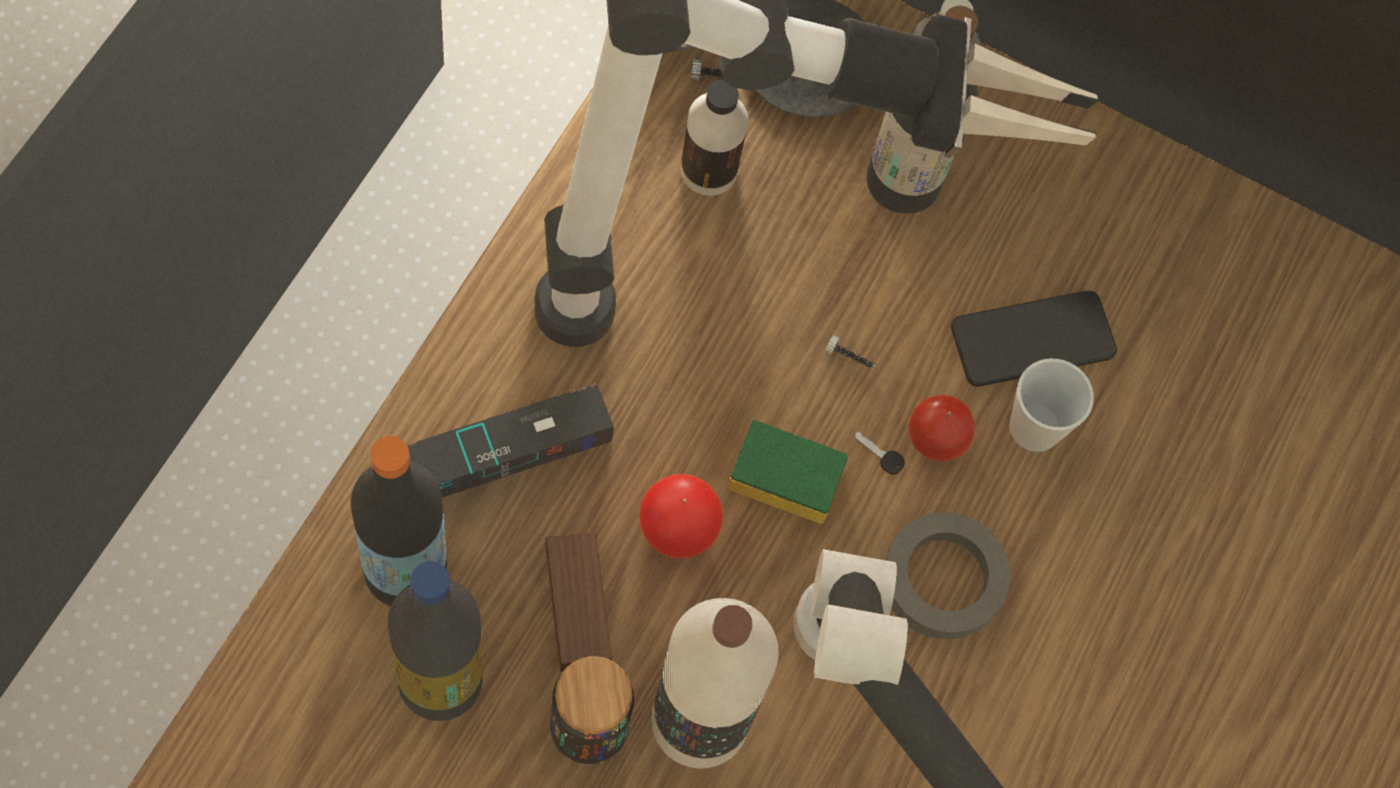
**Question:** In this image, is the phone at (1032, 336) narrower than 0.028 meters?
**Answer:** No

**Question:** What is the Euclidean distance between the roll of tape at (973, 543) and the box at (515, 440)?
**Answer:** ~0.4 meters

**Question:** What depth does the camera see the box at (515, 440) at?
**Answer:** ~2.0 meters

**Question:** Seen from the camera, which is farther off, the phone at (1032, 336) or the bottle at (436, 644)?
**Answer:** The phone

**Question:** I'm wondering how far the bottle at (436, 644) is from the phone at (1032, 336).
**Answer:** ~0.7 meters

